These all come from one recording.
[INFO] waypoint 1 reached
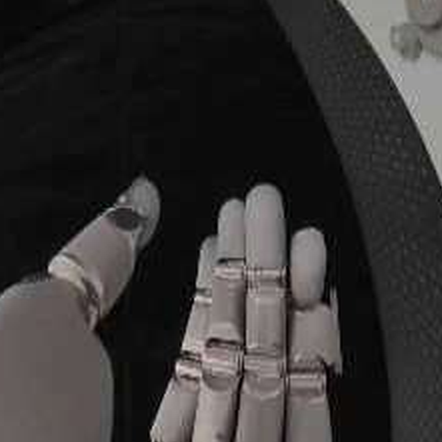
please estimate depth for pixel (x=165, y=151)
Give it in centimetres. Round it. 63 cm
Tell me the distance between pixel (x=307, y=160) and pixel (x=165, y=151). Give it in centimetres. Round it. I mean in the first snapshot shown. 31 cm
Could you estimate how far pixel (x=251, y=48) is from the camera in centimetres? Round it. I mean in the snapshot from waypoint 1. 74 cm
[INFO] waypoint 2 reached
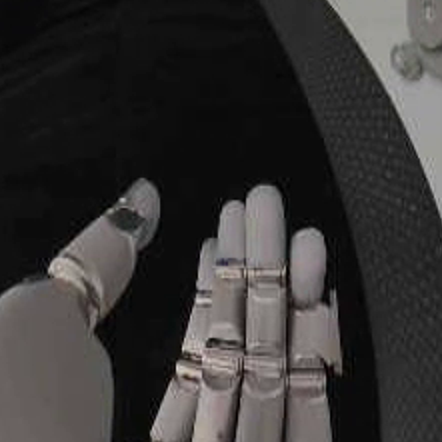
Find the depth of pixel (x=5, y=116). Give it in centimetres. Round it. 74 cm
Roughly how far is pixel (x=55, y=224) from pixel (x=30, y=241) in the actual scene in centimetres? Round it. 7 cm
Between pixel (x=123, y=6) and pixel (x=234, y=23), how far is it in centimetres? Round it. 41 cm
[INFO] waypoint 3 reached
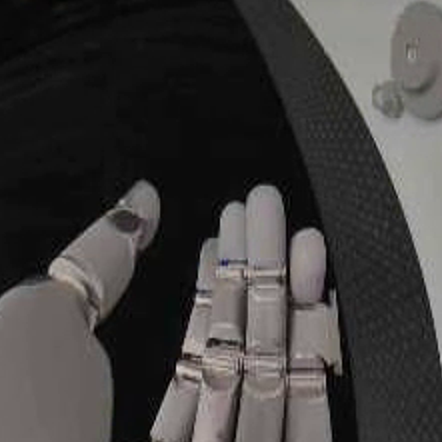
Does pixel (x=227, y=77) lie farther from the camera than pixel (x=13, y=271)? yes
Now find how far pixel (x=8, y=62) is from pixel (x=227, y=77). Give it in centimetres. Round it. 91 cm
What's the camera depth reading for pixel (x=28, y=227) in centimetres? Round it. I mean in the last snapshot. 58 cm
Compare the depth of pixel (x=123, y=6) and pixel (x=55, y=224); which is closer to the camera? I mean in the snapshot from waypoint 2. pixel (x=55, y=224)
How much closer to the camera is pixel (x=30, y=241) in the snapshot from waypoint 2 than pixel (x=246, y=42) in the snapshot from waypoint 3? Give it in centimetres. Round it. 29 cm
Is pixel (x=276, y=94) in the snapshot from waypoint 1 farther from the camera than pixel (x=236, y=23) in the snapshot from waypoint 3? no
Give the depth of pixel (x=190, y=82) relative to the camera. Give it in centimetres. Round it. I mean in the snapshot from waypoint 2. 72 cm
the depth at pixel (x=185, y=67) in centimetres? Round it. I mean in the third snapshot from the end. 73 cm
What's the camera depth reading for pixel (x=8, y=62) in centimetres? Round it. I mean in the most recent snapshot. 89 cm
